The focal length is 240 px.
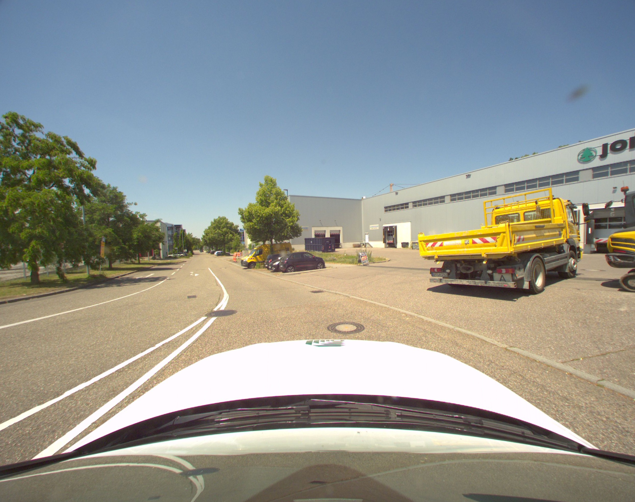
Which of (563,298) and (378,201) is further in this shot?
(378,201)

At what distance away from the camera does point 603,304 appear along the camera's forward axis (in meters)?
5.01

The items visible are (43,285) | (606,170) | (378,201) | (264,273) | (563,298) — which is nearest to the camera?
(563,298)

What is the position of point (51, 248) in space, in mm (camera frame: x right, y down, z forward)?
(-13849, -56, 12181)

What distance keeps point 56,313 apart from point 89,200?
1330 centimetres

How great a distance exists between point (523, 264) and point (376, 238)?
4686 centimetres

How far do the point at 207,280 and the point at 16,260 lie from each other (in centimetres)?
880

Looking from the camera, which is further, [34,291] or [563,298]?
[34,291]

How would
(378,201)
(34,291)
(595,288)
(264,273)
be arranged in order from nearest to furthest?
(595,288) → (34,291) → (264,273) → (378,201)

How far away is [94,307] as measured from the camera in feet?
24.0

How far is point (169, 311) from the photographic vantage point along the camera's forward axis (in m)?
6.61

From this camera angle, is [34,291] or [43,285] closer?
[34,291]

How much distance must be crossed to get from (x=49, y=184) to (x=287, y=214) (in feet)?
51.6

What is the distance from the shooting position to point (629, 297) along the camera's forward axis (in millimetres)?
5285

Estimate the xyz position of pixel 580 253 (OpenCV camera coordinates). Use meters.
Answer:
(9.46, 0.15, 8.70)

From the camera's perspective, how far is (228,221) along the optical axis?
68826mm

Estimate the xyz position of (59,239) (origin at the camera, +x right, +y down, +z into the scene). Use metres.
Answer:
(-13.84, -0.52, 12.51)

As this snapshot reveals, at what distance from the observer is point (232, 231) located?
227 feet

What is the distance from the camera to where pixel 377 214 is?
171ft

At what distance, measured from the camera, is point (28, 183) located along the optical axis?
13.1 meters

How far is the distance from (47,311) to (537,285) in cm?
1393

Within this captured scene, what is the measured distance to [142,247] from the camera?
2529 centimetres

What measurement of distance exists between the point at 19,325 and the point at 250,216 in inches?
717
